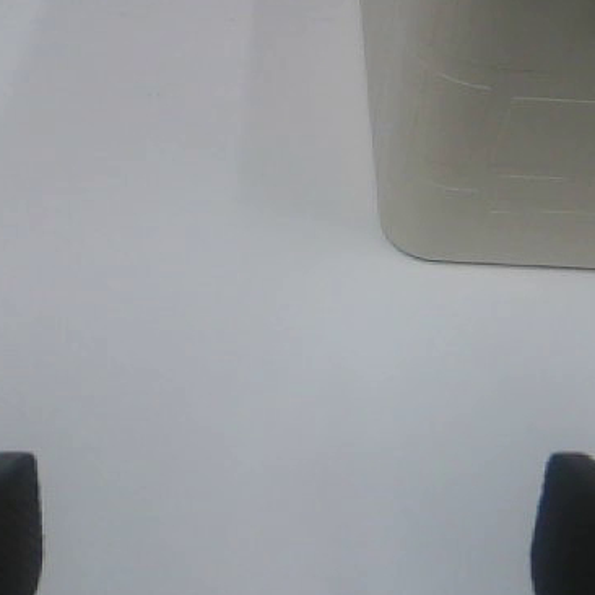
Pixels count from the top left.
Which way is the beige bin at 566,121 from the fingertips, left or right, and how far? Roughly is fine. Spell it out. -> right: six inches
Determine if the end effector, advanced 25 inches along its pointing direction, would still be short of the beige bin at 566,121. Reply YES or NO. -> NO
